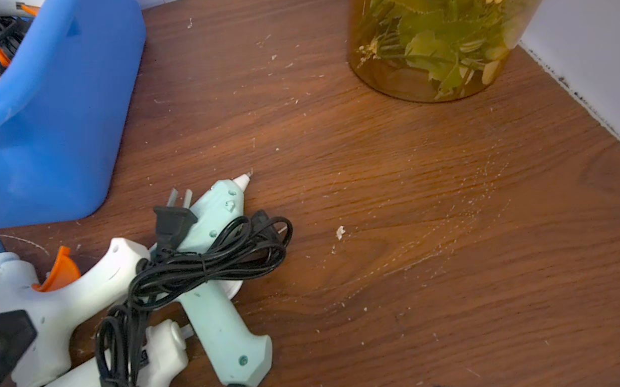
| depth at the point at column 304, row 267 | 24.2 centimeters. |
| closest between the point at column 443, row 158 and the point at column 446, row 298 | The point at column 446, row 298. |
| the point at column 404, row 80 camera range | 32.4 centimeters. |
| the point at column 506, row 228 distance from lens | 26.2 centimeters. |
| measured depth of the point at column 251, row 328 | 21.6 centimeters. |
| the point at column 274, row 187 depth from viewpoint | 28.1 centimeters. |
| 3D dist the point at column 443, row 158 to the point at column 404, row 80 | 7.5 centimeters. |
